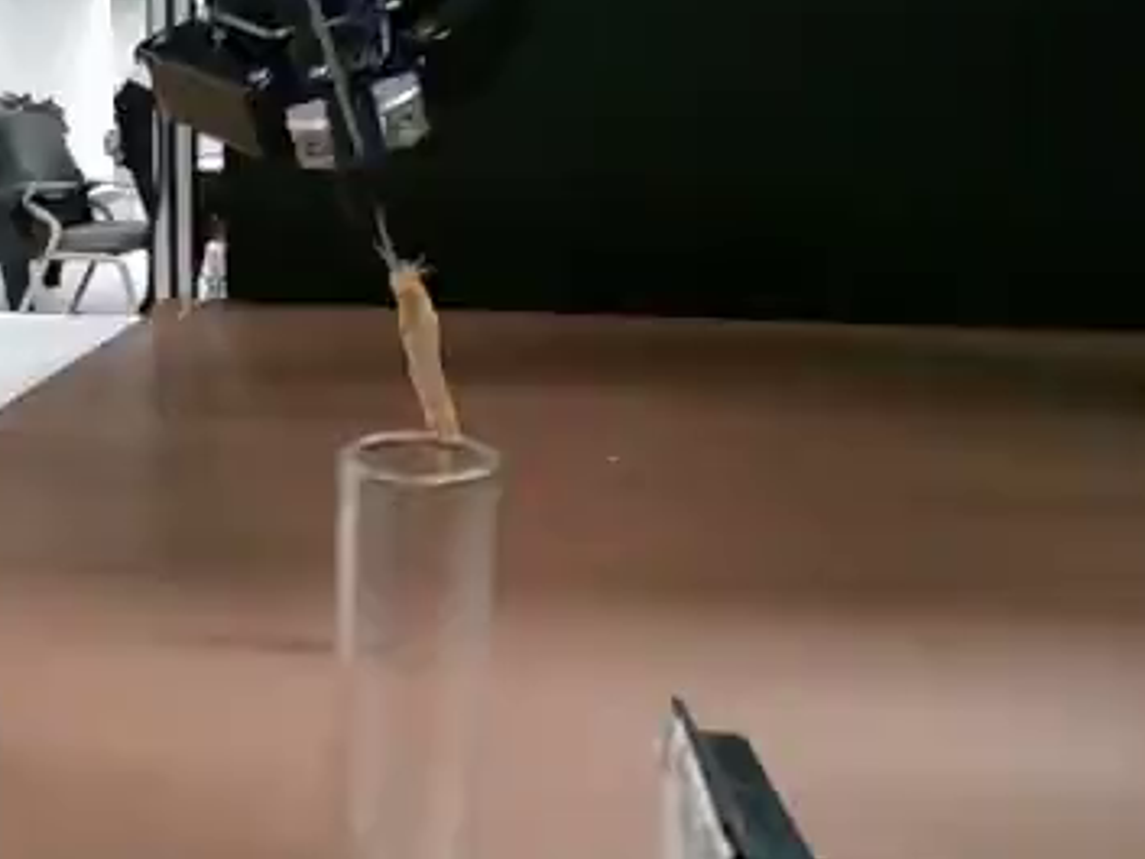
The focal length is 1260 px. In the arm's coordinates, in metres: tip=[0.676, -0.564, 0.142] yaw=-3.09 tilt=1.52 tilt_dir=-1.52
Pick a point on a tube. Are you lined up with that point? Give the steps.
Tube: pixel (416, 682)
Where the gripper would land if lowered vertically: (325, 787)
Offset right in the picture: about 0.011 m
Offset up in the picture: about -0.006 m, after correcting for the viewing angle (in raw pixels, the point is above the landing spot)
Picture right, in the arm's axes = (cos(yaw), sin(yaw)) = (cos(-3.09), sin(-3.09)) = (-0.999, -0.052)
Picture up, in the arm's axes = (-sin(yaw), cos(yaw)) = (0.052, -0.999)
Move = offset right * picture right + offset up * picture up = 0.011 * (-0.999, -0.052) + (-0.006) * (0.052, -0.999) = (-0.011, 0.005) m
Target = tip + move = (0.676, -0.564) + (-0.011, 0.005) = (0.665, -0.559) m
Length of the move = sqrt((-0.011)^2 + 0.005^2) = 0.012 m
Lined up (within 0.02 m)? 0.012 < 0.02, so yes
